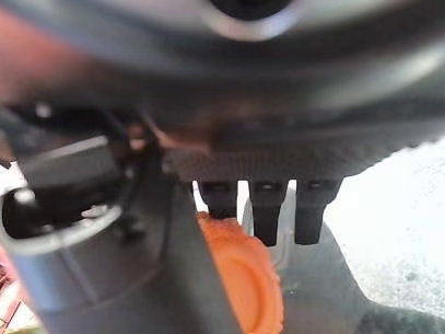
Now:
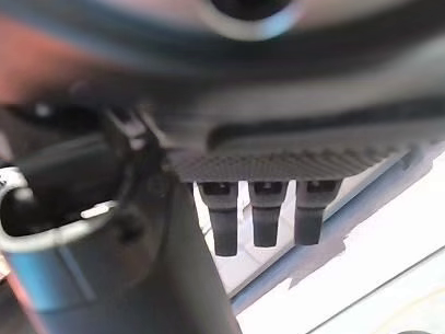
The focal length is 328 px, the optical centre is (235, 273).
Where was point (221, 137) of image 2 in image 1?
on the gripper
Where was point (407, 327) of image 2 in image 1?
hidden
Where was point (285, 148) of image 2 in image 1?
on the gripper
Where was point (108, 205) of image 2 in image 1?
moved
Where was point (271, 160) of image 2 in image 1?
on the gripper
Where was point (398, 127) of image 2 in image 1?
on the gripper
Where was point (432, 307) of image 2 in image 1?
hidden
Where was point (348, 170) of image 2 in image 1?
on the gripper
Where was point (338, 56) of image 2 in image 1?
on the gripper
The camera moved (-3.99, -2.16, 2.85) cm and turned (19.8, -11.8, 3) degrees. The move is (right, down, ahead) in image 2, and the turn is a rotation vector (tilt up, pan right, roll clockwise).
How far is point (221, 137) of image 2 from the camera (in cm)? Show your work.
Match in image 1: it moves with the camera, so can't triangulate
Depth by eye ≈ 5.6 cm
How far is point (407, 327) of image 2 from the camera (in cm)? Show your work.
Match in image 1: hidden, so can't triangulate
Depth by eye ≈ 28.3 cm
